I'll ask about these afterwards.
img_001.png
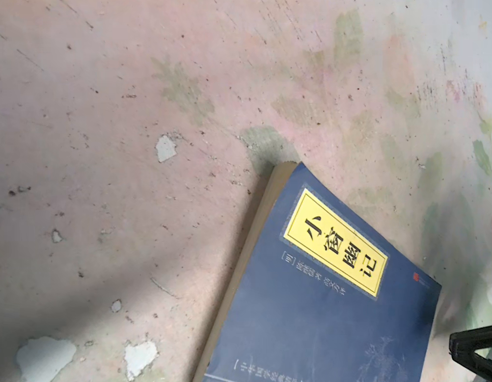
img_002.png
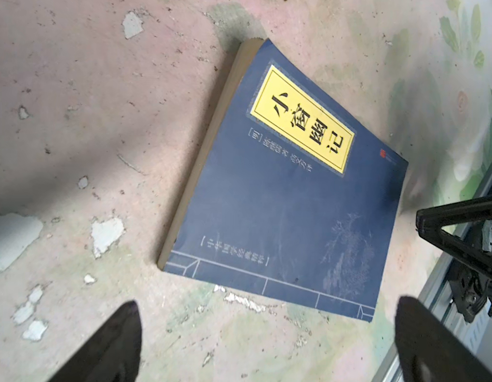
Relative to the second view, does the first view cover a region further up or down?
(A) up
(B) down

A

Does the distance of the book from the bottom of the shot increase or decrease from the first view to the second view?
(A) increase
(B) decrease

A

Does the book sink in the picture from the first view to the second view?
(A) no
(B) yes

A

